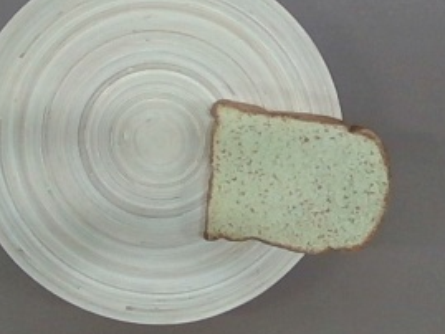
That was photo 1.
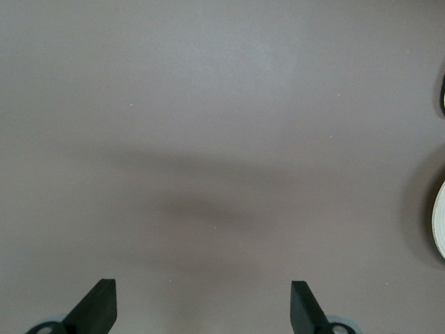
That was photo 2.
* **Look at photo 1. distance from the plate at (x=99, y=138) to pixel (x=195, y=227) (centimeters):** 11.1
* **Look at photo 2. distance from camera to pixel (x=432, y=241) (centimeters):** 59.3
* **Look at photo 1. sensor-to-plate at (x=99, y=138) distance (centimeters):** 53.1
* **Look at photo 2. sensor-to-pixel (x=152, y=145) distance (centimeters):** 54.2
